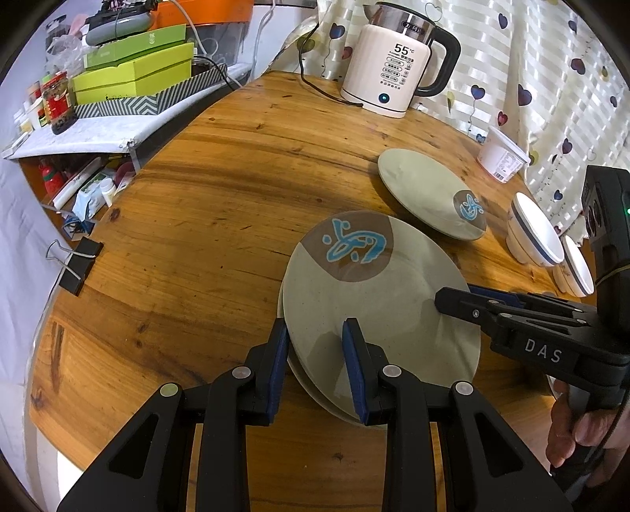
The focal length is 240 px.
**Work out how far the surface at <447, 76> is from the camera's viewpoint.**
32.9 centimeters

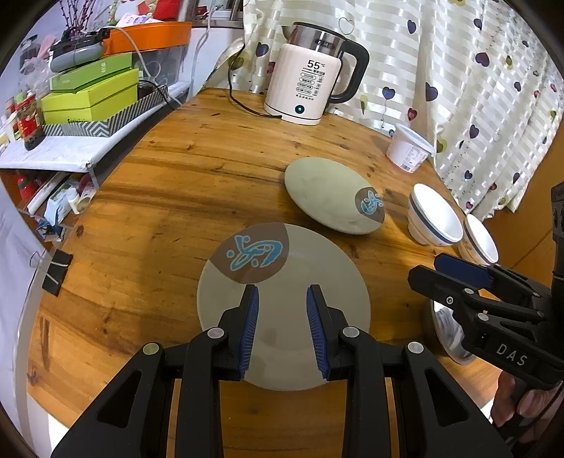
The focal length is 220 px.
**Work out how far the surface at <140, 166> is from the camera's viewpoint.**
24.6 centimeters

